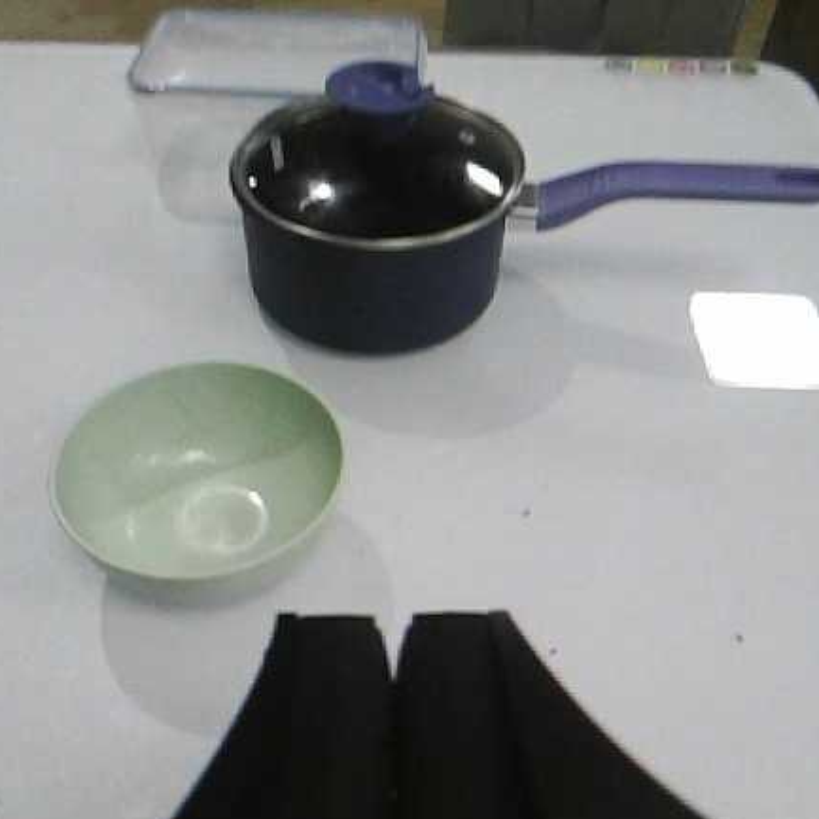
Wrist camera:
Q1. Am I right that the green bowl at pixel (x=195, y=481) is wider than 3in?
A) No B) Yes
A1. B

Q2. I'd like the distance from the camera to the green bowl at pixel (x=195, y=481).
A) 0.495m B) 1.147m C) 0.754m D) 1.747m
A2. A

